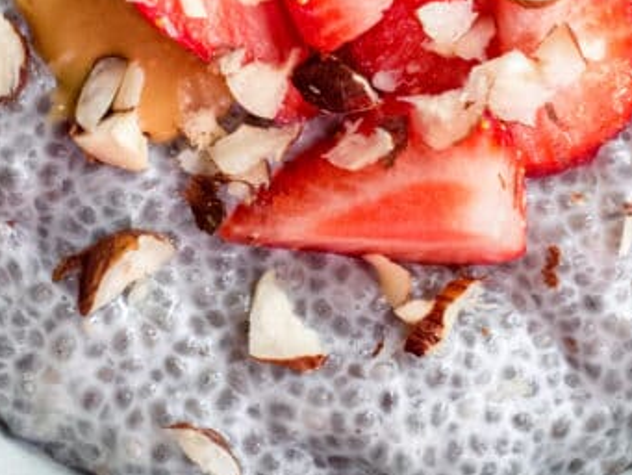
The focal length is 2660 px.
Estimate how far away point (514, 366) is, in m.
0.302
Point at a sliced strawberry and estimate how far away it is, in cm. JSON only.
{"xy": [399, 203], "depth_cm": 29.4}
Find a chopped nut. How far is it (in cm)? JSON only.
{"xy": [113, 266], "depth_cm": 29.2}
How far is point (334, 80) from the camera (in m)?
0.290
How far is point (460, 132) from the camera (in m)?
0.291
